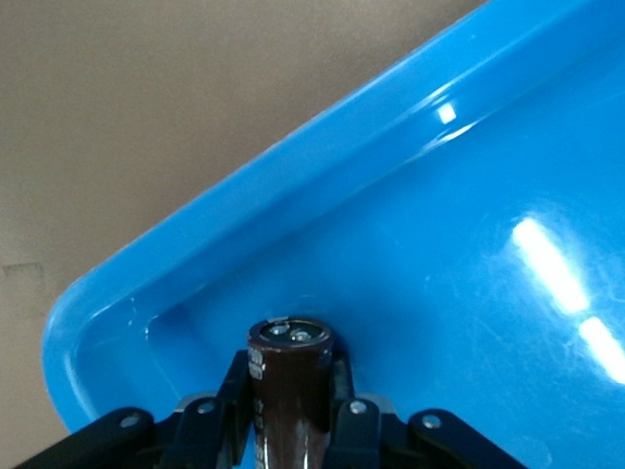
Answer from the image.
> how far away is pixel (546, 236) from the camera in this shot
Approximately 0.136 meters.
> At what distance from the camera does pixel (561, 347) appear?
Its depth is about 0.141 meters.
> Which of the two, pixel (442, 319) or pixel (66, 195), is further from the camera?
That's pixel (66, 195).
> Quick sanity check: pixel (411, 254) more than 0.07 meters out from the camera? (yes/no)
Yes
> For this image, determine the depth of pixel (539, 97).
Around 0.129 meters.
> depth from camera for pixel (308, 225)
0.148 meters or so.
